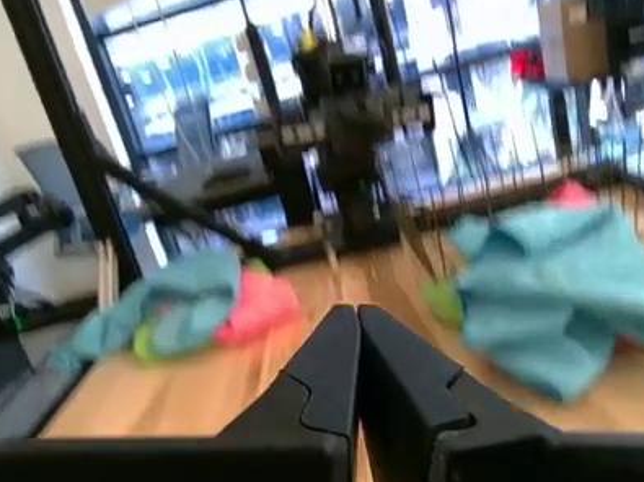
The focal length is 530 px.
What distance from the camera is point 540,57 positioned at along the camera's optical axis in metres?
2.63

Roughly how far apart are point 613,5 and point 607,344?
223.8cm

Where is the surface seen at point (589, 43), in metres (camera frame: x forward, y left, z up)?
(2.210, -1.118, 0.830)

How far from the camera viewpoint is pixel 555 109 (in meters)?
2.64

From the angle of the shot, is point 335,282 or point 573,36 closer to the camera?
point 335,282

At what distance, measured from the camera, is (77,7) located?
3.50m

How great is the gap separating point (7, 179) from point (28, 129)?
362 millimetres

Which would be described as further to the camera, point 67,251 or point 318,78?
point 67,251

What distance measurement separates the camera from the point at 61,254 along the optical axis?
3319 mm

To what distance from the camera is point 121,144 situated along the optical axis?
376.8 cm

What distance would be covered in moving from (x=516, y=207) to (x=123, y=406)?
1.872ft

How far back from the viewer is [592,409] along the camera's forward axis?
36.6cm

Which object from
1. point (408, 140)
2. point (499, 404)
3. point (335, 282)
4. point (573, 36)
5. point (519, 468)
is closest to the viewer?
point (519, 468)

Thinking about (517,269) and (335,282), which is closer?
(517,269)

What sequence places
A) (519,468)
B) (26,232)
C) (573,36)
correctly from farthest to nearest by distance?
1. (573,36)
2. (26,232)
3. (519,468)

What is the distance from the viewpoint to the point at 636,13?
6.916 feet

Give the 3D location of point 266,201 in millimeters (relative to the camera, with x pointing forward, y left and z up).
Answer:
(1246, 131, 94)

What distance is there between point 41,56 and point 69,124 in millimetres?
95

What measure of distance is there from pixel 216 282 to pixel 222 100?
3306 millimetres

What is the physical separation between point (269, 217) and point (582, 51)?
1.73m

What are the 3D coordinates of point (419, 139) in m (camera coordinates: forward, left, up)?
(0.615, -0.113, 0.118)

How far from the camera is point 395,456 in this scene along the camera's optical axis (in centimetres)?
7.6

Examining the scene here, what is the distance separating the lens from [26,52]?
685mm
